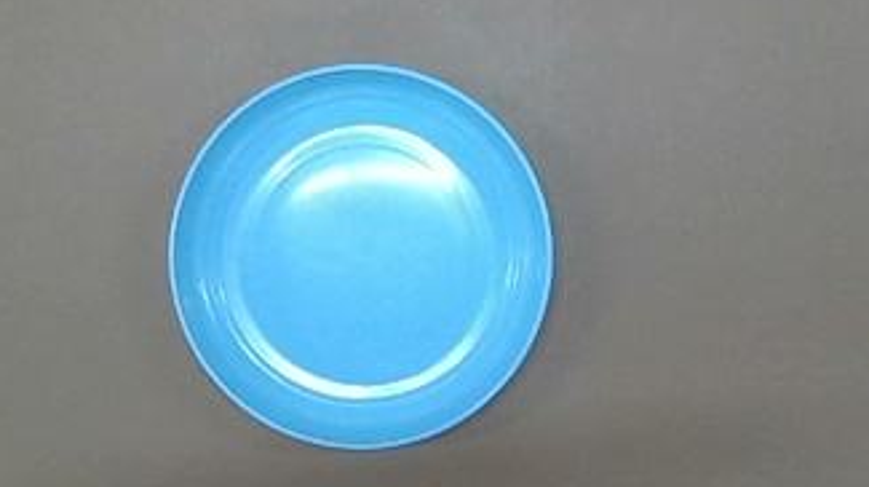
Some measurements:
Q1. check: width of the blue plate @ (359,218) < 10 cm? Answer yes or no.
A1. no

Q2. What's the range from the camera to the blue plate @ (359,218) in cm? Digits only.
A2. 55.1

